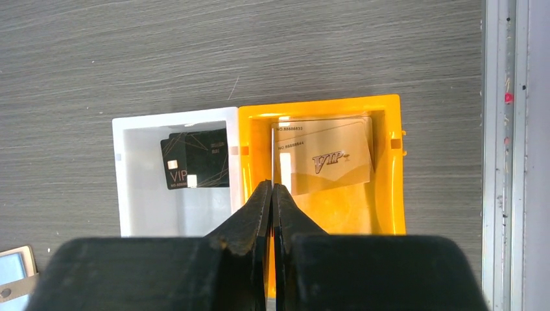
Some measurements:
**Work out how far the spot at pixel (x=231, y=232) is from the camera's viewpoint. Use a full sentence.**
From where the picture was taken, the spot at pixel (x=231, y=232) is about 8.1 centimeters away.

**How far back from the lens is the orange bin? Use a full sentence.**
Relative to the camera, the orange bin sits at a depth of 20.8 centimeters.

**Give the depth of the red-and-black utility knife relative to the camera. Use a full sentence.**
I can't answer that: there isn't a red-and-black utility knife in the photo.

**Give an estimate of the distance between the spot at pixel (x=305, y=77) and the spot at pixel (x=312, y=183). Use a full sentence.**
The vector from the spot at pixel (x=305, y=77) to the spot at pixel (x=312, y=183) has a length of 10.8 centimeters.

